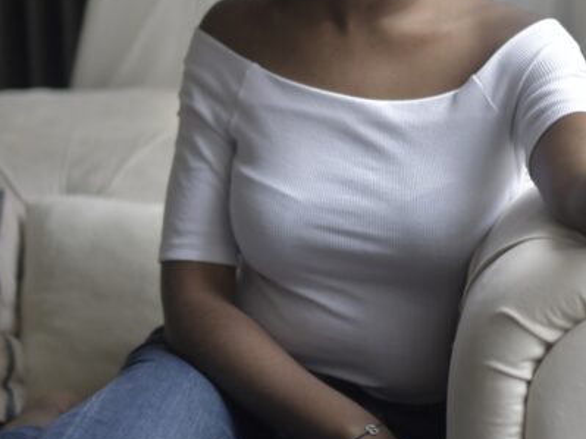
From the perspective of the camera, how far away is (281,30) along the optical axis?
3.58 ft

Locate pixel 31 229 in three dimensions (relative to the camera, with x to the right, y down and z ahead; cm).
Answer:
(-24, 1, 138)

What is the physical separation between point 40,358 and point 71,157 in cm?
24

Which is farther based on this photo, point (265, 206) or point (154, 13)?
point (154, 13)

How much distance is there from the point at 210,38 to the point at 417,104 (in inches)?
7.4

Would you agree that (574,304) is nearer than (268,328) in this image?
Yes

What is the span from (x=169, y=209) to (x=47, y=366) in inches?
10.7

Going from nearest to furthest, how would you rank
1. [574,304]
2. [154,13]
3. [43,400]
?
[574,304] → [43,400] → [154,13]

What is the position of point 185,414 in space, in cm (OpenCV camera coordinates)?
(-7, 13, 101)

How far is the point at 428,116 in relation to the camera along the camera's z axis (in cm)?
101

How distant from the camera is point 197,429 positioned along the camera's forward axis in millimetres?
1003

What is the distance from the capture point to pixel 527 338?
823 millimetres

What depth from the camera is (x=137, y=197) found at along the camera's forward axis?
4.78 ft

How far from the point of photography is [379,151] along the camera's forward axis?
102 centimetres

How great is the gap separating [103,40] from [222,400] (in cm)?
68

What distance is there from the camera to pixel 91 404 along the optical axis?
3.27ft

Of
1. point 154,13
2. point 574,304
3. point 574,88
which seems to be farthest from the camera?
point 154,13

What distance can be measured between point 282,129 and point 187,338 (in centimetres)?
16

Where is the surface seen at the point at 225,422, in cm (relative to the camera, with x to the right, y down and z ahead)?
(-5, 14, 103)

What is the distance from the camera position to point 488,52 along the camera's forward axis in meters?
1.01

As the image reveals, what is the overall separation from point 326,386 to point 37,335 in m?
0.41

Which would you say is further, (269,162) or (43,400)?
(43,400)

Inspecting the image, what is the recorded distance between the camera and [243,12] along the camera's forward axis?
1121mm
